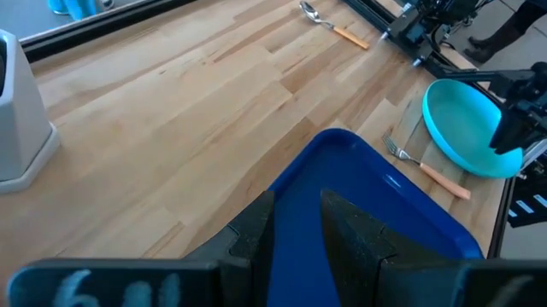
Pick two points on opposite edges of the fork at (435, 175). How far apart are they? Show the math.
Physical size ≈ 20.0 cm
Opposite edges: (382, 139), (468, 198)
Size in the image = √((468 - 382)² + (198 - 139)²) = 104 px
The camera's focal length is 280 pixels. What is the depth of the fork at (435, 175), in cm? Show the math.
Distance from the camera = focal length × physical size / size in the image = 280 × 20.0 / 104 = 53.8 cm
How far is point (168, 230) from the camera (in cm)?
34.6
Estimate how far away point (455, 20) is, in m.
0.63
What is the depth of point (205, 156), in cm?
40.7
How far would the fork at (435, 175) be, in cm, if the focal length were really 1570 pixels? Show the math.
Distance from the camera = focal length × physical size / size in the image = 1570 × 20.0 / 104 = 301.9 cm
